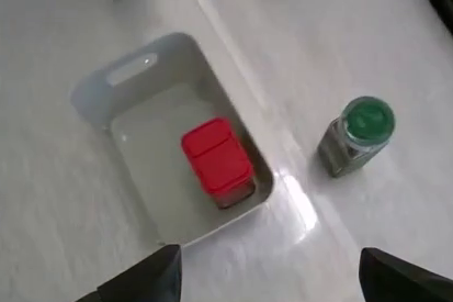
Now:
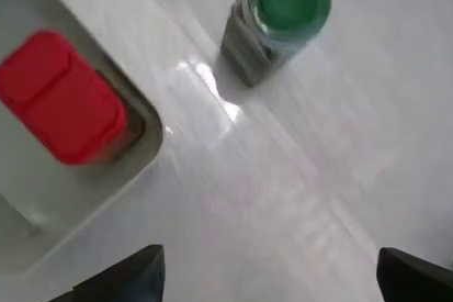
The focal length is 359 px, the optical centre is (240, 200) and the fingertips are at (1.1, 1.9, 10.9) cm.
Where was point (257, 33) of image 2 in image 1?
[345, 138]
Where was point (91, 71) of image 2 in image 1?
[238, 144]
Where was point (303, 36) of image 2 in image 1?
[375, 144]
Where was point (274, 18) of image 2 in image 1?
[357, 130]
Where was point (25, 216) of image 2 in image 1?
[159, 233]
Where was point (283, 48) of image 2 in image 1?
[361, 150]
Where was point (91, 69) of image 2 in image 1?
[238, 143]
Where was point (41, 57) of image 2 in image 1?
[213, 131]
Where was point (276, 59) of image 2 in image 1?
[355, 157]
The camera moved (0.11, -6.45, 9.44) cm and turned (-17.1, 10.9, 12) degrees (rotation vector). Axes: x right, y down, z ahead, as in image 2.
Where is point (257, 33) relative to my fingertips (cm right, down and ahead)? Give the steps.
In image 1: (345, 138)
Lens distortion: small
Without the rotation = (345, 138) rotated by (17.1, -10.9, -12) degrees = (253, 7)
Parallax in y = 7 - 33 = -26 px
Pixels from centre = 7 - 200 = -193 px
Depth = (focal length · move down - pixels from centre · move ahead) / parallax = (359 · (-6.45) - (-193) · 9.44) / (-26) = (-2315.55 - (-1821.92)) / (-26) = -493.63 / (-26) = 19.0 cm
Right of the camera = (x - centre x) · depth / focal length = (257 - 240) · 19.0 / 359 = 0.9 cm
Down from the camera = (y - centre y) · depth / focal length = (33 - 200) · 19.0 / 359 = -8.8 cm
From the fingertips = (right, down, depth) - fingertips = (0.9, -8.8, 19.0) - (1.1, 1.9, 10.9) = (-0.2, -10.7, 8.1) cm
Is that point where the fingertips would close? no
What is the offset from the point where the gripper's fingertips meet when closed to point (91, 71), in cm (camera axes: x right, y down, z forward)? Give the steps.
In image 1: (238, 144)
Lens distortion: small
Without the rotation = (238, 144) rotated by (17.1, -10.9, -12) degrees = (140, 32)
Parallax in x = 140 - 91 = 49 px
Pixels from centre = 140 - 240 = -100 px
Depth = (focal length · move right - pixels from centre · move ahead) / parallax = (359 · 0.11 - (-100) · 9.44) / 49 = (39.49 - (-944)) / 49 = 983.49 / 49 = 20.1 cm
Right of the camera = (x - centre x) · depth / focal length = (91 - 240) · 20.1 / 359 = -8.3 cm
Down from the camera = (y - centre y) · depth / focal length = (71 - 200) · 20.1 / 359 = -7.2 cm
From the fingertips = (right, down, depth) - fingertips = (-8.3, -7.2, 20.1) - (1.1, 1.9, 10.9) = (-9.4, -9.1, 9.2) cm
Is that point where the fingertips would close? no
